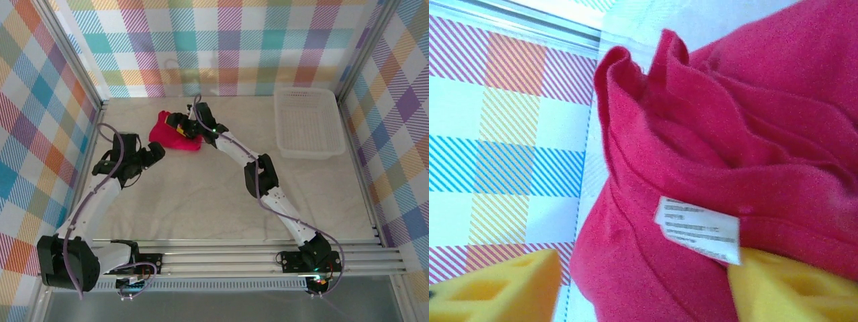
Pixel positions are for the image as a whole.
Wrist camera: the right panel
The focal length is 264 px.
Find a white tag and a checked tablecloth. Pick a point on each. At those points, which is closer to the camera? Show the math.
White tag: at (698, 230), depth ≈ 8.1 cm
Checked tablecloth: at (510, 134), depth ≈ 44.2 cm
Depths: 8.1 < 44.2
Closer to the camera: white tag
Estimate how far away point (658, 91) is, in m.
0.114
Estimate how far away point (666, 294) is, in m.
0.090
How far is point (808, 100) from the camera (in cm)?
7.1
